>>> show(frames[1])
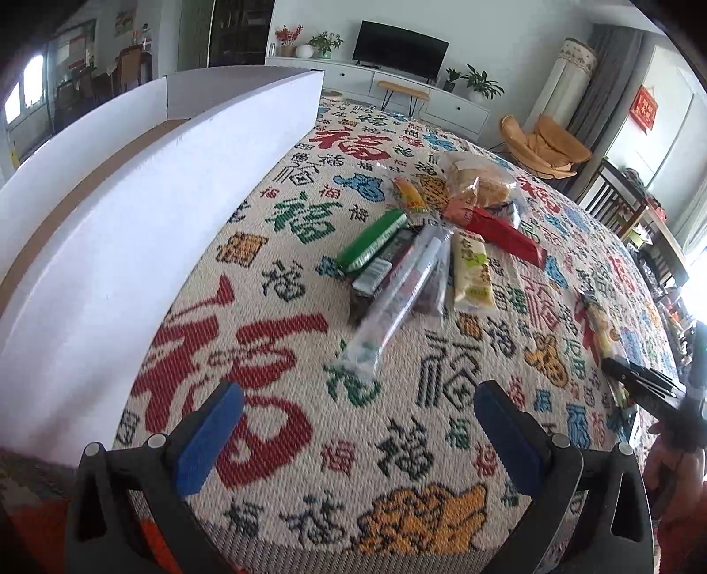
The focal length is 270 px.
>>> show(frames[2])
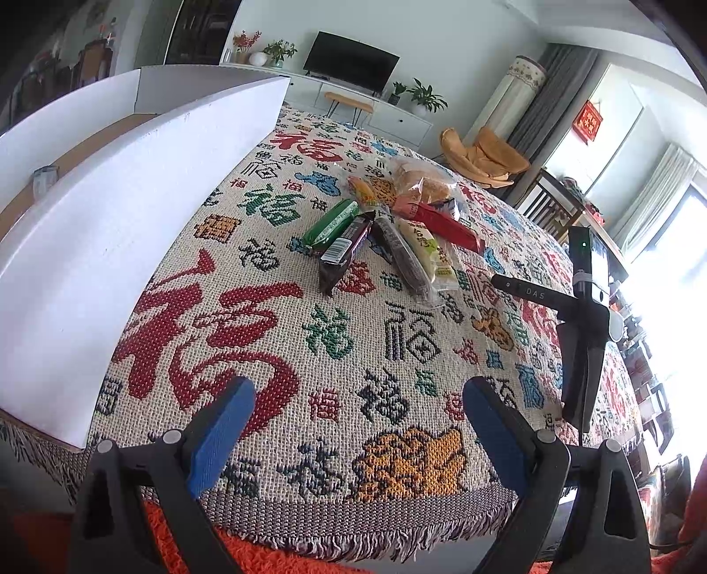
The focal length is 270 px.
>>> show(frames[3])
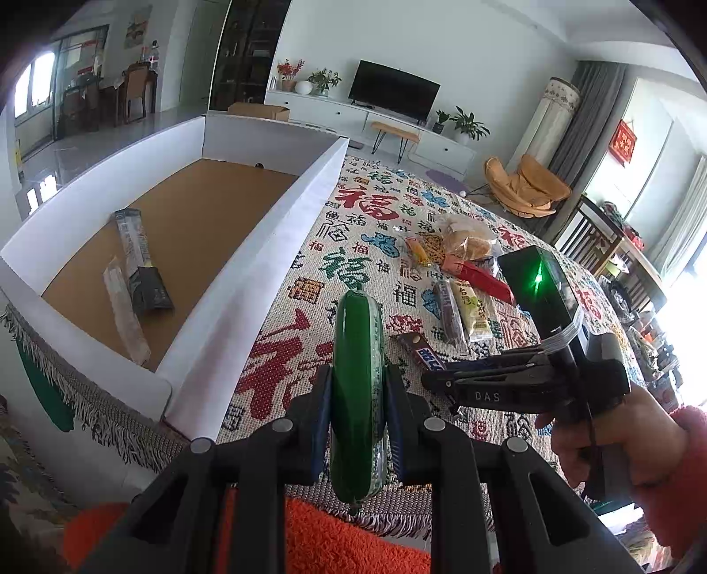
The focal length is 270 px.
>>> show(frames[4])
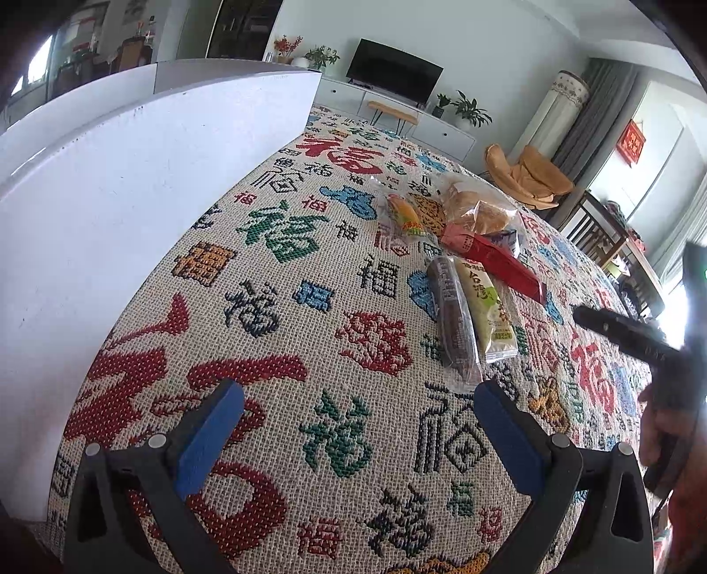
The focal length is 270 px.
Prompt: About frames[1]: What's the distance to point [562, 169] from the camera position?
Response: It's 133.1 cm away.

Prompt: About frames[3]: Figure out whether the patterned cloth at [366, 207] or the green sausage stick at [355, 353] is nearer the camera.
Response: Pretty sure it's the green sausage stick.

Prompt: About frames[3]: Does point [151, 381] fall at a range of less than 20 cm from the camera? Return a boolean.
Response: true

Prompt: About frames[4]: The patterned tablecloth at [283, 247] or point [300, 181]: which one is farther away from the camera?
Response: Farther: point [300, 181]

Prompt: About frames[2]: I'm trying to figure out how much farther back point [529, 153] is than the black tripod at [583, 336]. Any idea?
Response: 172.5 cm more distance.

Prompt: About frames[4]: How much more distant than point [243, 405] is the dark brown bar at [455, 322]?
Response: 6.9 cm behind.

